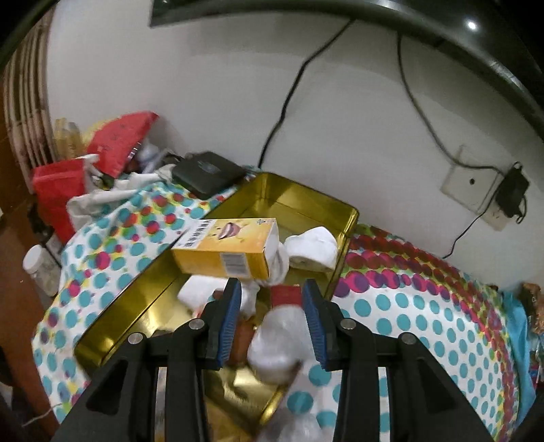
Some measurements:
The point at (x=218, y=109) — depth? (Unit: inches) 13.3 inches
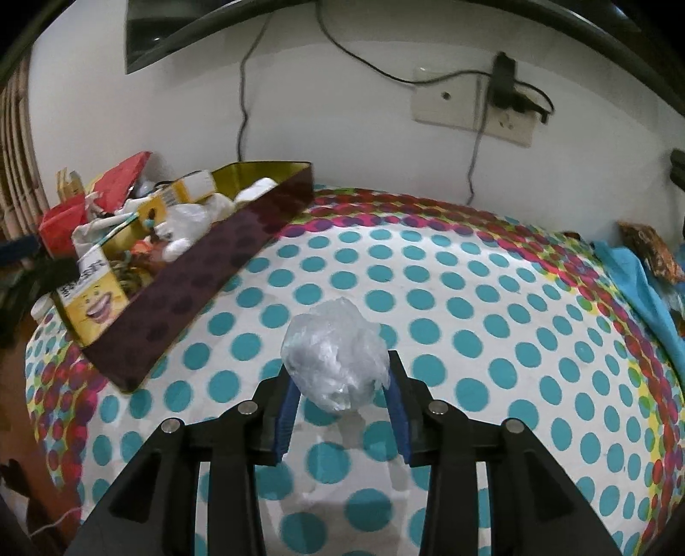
The point at (x=129, y=274) — depth? (Unit: inches) 6.9 inches
